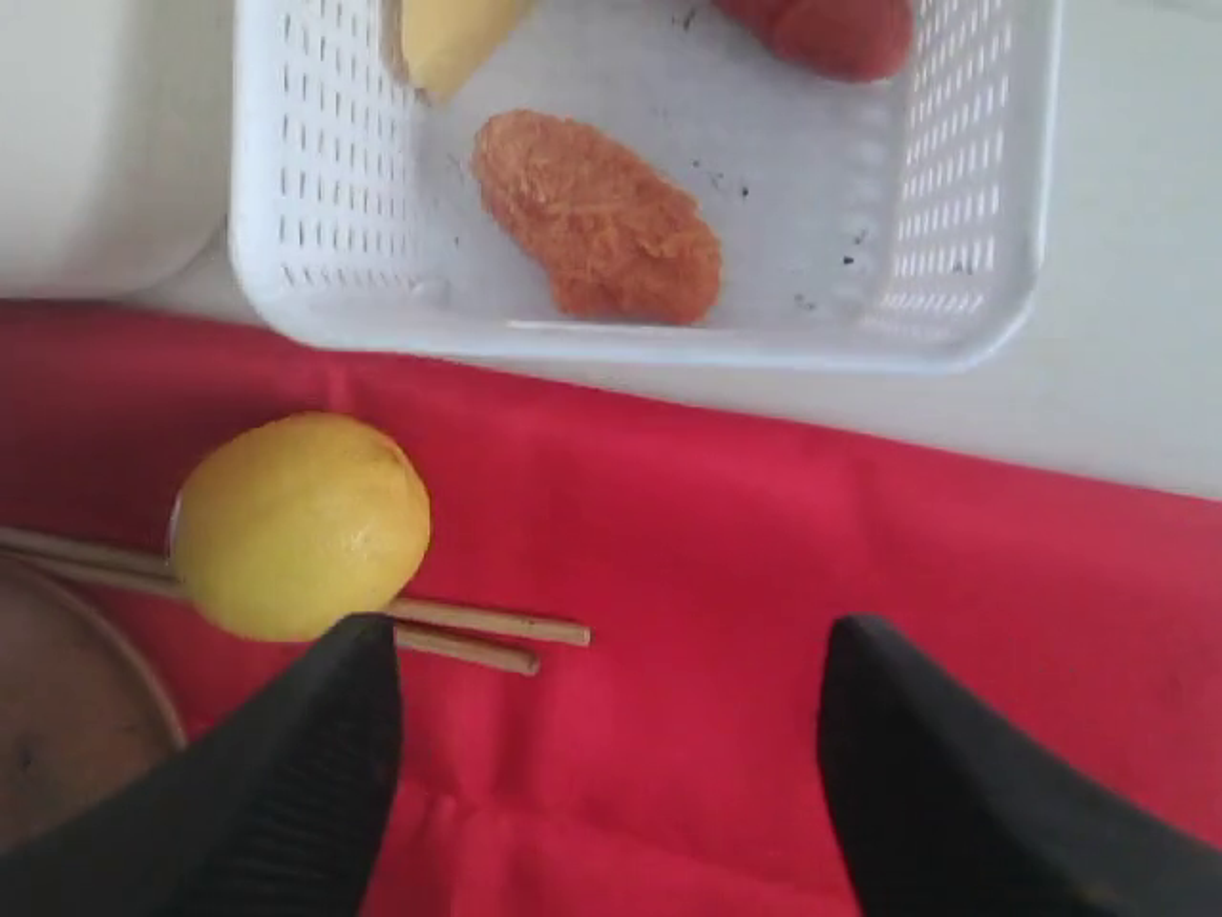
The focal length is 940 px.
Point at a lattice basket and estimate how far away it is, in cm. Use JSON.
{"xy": [875, 211], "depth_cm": 24.6}
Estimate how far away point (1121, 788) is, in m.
0.246
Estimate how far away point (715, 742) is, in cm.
26.0
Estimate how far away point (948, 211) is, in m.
0.202
